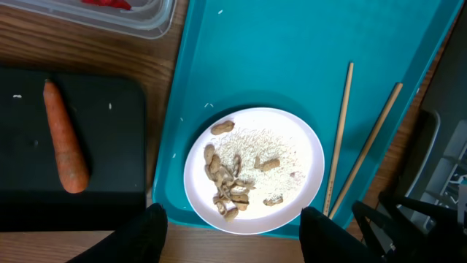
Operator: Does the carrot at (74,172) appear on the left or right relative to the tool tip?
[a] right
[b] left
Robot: b
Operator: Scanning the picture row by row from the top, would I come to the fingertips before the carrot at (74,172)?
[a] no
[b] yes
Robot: a
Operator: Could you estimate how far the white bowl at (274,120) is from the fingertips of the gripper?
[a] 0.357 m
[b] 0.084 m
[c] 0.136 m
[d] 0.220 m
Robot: d
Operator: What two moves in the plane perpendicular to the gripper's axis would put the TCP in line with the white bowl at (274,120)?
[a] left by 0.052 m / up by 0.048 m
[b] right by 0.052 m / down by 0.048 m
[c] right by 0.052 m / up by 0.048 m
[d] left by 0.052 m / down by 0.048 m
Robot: b
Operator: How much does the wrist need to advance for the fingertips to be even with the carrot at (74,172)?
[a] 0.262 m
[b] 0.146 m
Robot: b
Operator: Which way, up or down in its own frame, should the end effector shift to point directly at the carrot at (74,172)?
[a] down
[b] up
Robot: a
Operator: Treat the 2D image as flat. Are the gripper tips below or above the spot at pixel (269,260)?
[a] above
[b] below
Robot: a
